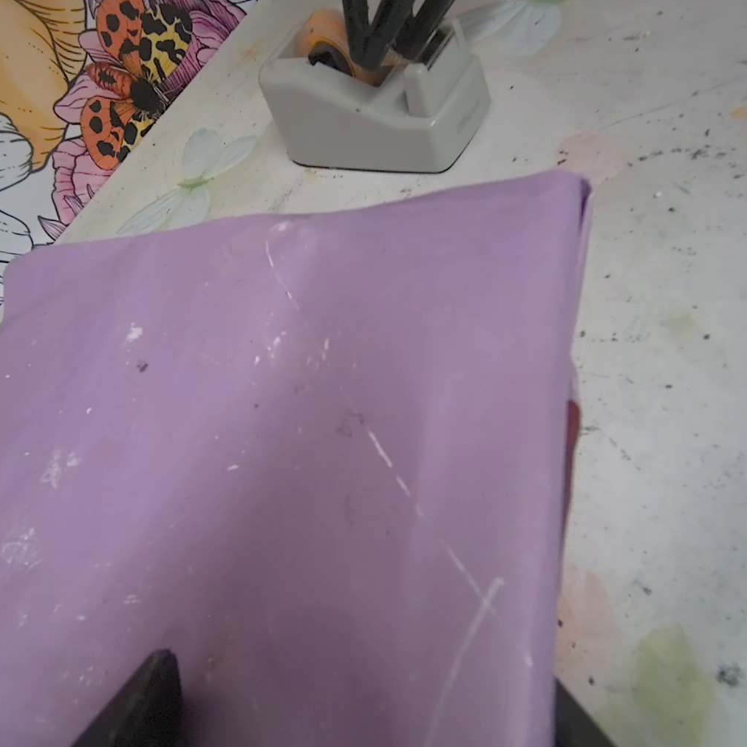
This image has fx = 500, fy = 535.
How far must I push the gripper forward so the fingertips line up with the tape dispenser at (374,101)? about 21.9 centimeters
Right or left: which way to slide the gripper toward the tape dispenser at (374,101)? right
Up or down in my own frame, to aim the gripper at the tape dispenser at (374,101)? up
